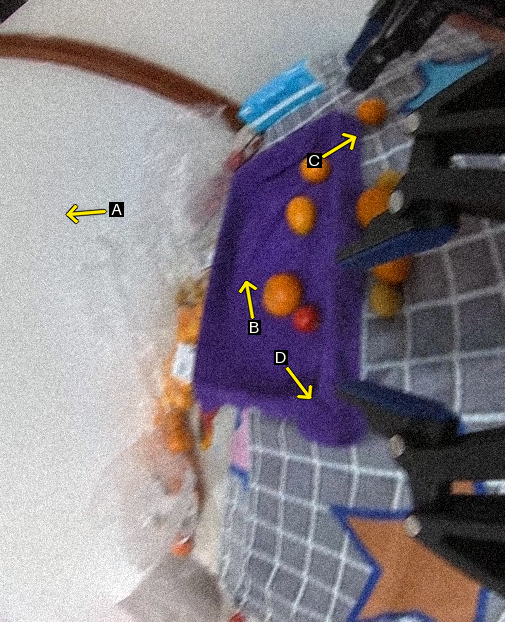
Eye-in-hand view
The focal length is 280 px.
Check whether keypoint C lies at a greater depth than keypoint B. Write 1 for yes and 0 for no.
0
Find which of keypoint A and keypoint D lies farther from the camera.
Keypoint A is further.
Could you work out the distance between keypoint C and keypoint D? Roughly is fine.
I'd say 0.28 meters.
